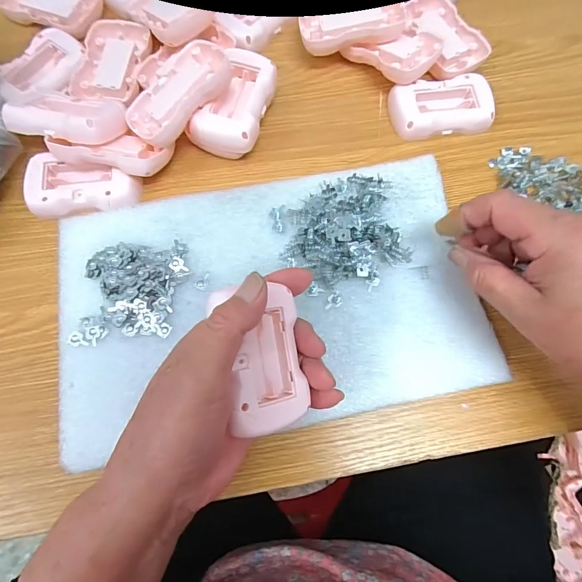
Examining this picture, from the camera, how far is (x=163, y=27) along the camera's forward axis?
0.32 metres

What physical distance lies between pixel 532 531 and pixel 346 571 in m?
0.22

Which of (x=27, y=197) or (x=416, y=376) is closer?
(x=416, y=376)

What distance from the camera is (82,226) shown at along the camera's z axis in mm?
287

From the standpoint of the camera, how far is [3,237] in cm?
29.9

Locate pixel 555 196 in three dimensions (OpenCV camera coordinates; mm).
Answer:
(216, -78, 300)

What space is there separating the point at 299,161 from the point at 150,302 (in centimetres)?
17.0

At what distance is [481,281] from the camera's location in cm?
22.6

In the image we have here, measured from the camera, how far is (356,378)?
260 mm

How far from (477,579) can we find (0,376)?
0.47m

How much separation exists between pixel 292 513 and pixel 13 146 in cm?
51.7

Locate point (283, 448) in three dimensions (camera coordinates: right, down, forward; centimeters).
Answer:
(-0.5, 10.8, 25.2)

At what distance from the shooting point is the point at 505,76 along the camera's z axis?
0.35 metres

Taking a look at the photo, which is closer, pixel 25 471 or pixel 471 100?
pixel 25 471

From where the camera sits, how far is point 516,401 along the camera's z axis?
264 millimetres

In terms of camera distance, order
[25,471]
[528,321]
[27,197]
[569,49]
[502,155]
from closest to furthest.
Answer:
[528,321] < [25,471] < [27,197] < [502,155] < [569,49]

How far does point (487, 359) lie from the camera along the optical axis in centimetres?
26.1

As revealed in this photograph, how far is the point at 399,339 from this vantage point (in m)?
0.27

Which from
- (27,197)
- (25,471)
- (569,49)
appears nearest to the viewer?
(25,471)

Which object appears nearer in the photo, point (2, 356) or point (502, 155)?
point (2, 356)

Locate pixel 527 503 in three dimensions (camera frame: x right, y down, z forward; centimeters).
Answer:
(24.2, 21.7, 37.6)

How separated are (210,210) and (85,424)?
0.580ft

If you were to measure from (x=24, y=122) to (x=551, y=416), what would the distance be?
0.45 metres
